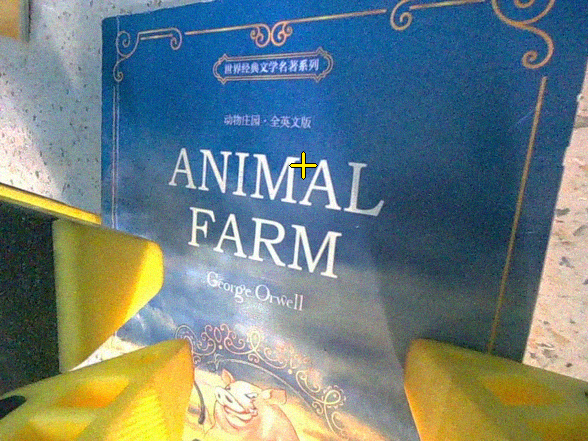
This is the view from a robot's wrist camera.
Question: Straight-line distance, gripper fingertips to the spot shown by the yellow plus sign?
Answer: 51 millimeters.

